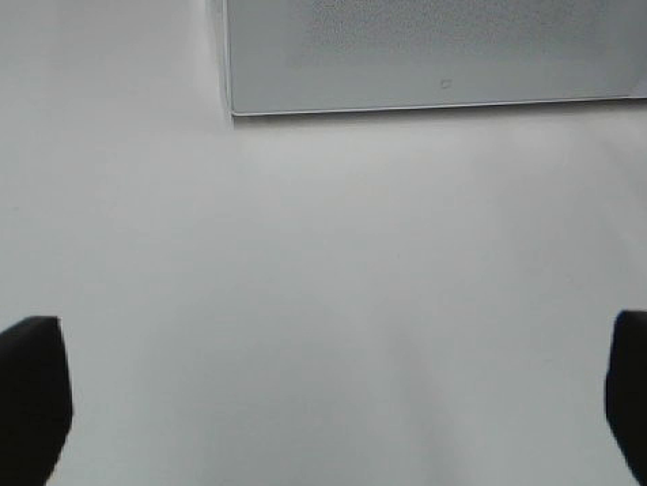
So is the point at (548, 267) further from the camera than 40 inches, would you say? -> nope
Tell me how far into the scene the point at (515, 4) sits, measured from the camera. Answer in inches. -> 18.0 inches
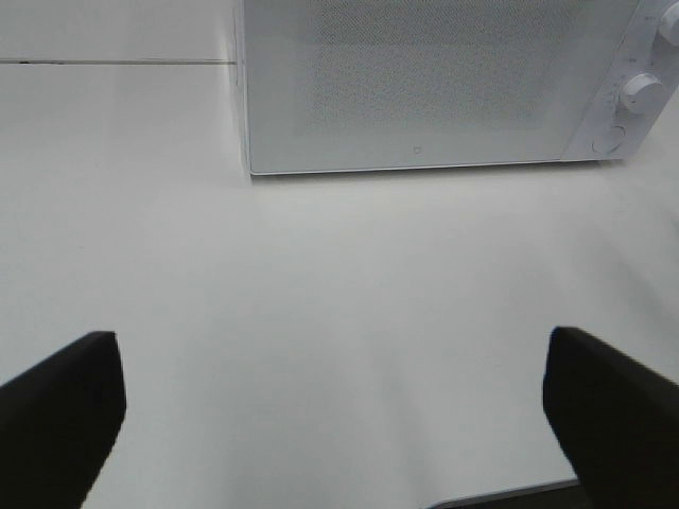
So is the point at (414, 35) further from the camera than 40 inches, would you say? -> nope
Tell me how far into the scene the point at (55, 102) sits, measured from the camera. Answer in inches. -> 22.9 inches
